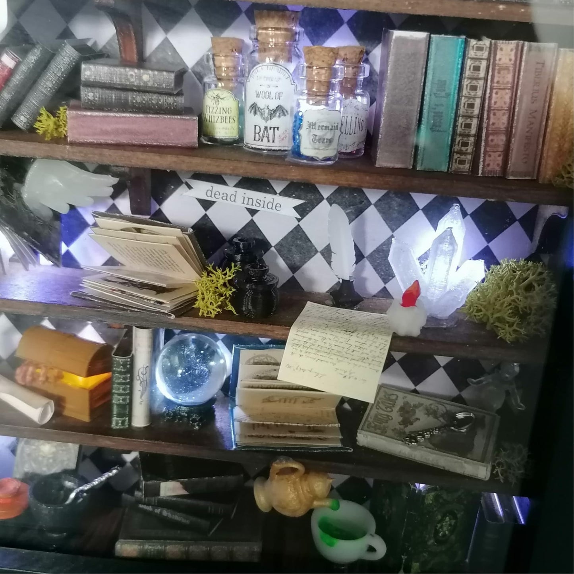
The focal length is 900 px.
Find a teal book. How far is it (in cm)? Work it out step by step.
Pixel: (439, 101)
Edge pixels: (431, 170), (448, 36)
Size in pixels = sqrt((448 - 431)^2 + (170 - 36)^2) = 135 px
Physical size: about 2.6 cm
Distance from the camera = focal length * physical size / size in pixels = 900 * 2.6 / 135 = 17.3 cm
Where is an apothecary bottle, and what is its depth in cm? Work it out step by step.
Pixel: (271, 81)
Edge pixels: (266, 153), (277, 11)
Size in pixels = sqrt((277 - 266)^2 + (153 - 11)^2) = 142 px
Physical size: about 2.8 cm
Distance from the camera = focal length * physical size / size in pixels = 900 * 2.8 / 142 = 17.7 cm
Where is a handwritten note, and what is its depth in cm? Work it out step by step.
Pixel: (337, 351)
Edge pixels: (285, 350), (387, 351)
Size in pixels = sqrt((387 - 285)^2 + (351 - 350)^2) = 102 px
Physical size: about 2.1 cm
Distance from the camera = focal length * physical size / size in pixels = 900 * 2.1 / 102 = 18.5 cm
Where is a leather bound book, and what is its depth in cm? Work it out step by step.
Pixel: (191, 542)
Edge pixels: (117, 540), (261, 532)
Size in pixels = sqrt((261 - 117)^2 + (540 - 532)^2) = 144 px
Physical size: about 3.2 cm
Distance from the camera = focal length * physical size / size in pixels = 900 * 3.2 / 144 = 20.0 cm
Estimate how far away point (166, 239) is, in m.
0.189
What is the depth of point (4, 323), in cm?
21.9
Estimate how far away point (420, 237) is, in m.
0.205
